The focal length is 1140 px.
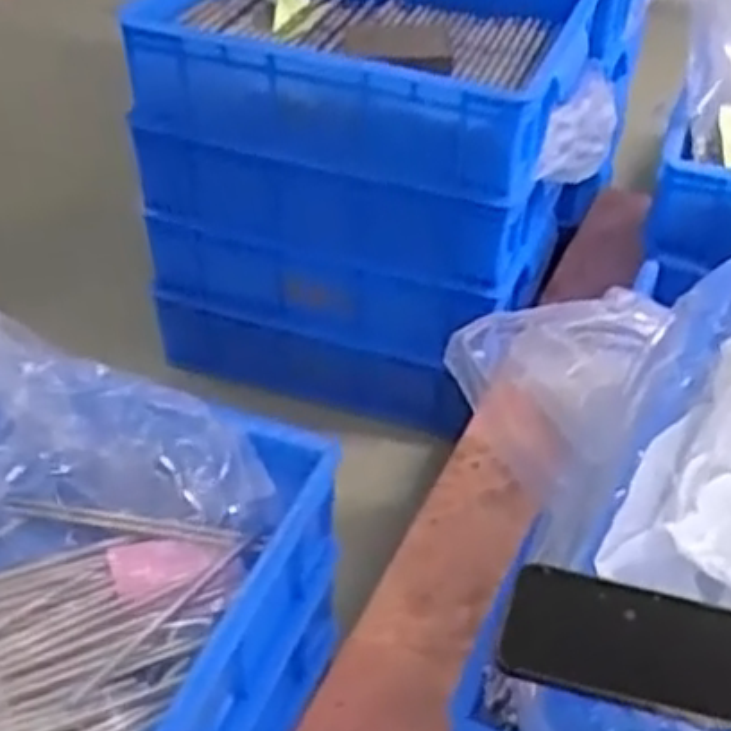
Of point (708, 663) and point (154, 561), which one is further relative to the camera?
point (154, 561)

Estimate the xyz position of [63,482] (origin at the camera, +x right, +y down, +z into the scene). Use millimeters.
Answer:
(-202, 80, 767)

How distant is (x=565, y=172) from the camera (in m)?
1.111

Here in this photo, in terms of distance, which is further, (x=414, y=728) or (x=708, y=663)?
(x=414, y=728)

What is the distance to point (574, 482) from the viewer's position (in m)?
0.763

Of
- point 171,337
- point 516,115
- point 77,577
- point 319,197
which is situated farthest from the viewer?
point 171,337

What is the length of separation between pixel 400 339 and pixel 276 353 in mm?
151

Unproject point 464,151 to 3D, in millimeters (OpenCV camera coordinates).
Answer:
(89, -187, 1033)

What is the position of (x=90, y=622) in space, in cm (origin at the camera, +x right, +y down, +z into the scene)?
(-19.0, 17.8, 77.8)

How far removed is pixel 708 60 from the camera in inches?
45.35

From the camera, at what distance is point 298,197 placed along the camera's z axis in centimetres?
115.6

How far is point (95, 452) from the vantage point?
0.814m

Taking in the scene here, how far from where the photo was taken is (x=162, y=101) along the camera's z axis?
1146 mm

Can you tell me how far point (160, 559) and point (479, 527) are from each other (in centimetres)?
32.8

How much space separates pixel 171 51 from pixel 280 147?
131 millimetres

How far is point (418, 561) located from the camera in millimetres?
984

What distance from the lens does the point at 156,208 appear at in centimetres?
121.1

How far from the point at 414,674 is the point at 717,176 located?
0.554 metres

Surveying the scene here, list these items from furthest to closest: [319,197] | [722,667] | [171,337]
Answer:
[171,337], [319,197], [722,667]

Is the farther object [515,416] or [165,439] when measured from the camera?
[515,416]

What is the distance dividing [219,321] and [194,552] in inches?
19.62

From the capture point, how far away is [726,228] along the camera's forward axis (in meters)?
1.120

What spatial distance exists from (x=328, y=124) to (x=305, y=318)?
0.238 metres
